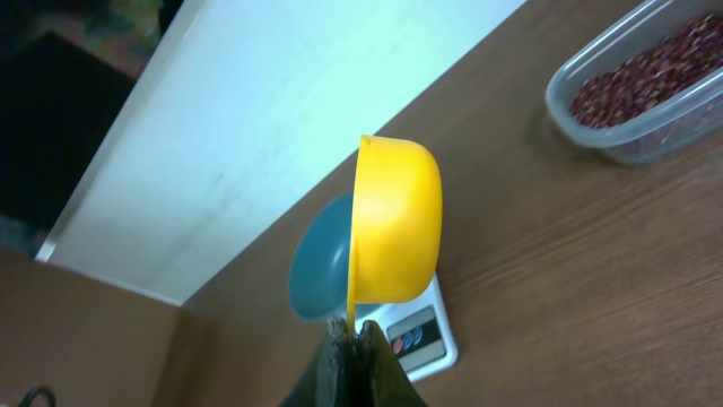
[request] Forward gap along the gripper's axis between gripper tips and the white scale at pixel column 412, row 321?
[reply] Approx. 24.5cm
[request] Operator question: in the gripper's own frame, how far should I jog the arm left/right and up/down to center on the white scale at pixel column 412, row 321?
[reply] Right: 5.9cm / down: 21.8cm
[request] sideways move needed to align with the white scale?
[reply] Right: 5.9cm
